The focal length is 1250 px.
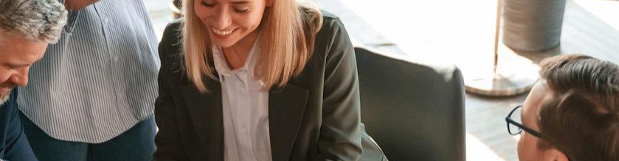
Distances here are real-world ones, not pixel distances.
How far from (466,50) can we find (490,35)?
0.71 ft

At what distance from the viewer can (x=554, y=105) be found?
1.92 meters

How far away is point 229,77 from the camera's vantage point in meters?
2.57

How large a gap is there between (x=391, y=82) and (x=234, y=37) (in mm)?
444

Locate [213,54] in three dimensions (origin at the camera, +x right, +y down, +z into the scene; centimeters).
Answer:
(-20, -5, 257)

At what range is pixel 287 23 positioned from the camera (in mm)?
2467

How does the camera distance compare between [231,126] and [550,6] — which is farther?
[550,6]

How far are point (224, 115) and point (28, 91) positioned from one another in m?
0.47

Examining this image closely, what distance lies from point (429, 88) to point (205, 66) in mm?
497

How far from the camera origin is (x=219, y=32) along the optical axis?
8.04ft

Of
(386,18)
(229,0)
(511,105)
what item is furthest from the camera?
(386,18)

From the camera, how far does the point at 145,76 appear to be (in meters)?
2.85

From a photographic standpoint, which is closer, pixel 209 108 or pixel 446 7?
pixel 209 108

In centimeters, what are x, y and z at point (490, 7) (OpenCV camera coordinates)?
(81, -33, 560)

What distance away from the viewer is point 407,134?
109 inches

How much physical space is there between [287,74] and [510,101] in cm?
233

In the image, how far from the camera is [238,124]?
2615 millimetres

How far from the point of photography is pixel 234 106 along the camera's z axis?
260cm

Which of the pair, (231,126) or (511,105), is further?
(511,105)

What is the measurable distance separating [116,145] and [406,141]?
666mm

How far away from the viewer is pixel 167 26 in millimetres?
2663

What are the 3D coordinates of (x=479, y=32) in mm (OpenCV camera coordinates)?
(724, -203, 5329)

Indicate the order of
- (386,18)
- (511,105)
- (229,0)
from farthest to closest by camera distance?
(386,18)
(511,105)
(229,0)
